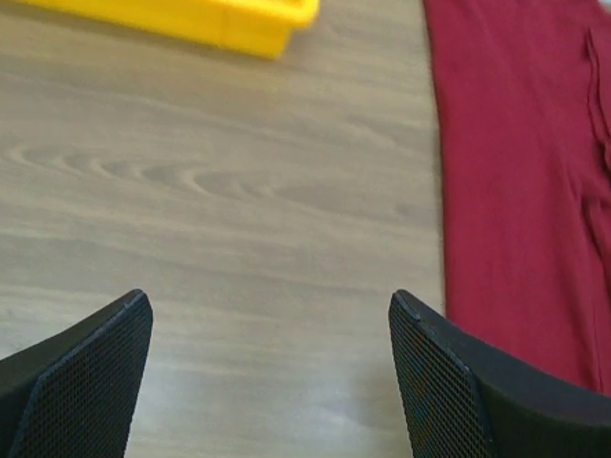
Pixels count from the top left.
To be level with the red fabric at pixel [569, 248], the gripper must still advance 7 inches.
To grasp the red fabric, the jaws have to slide right.
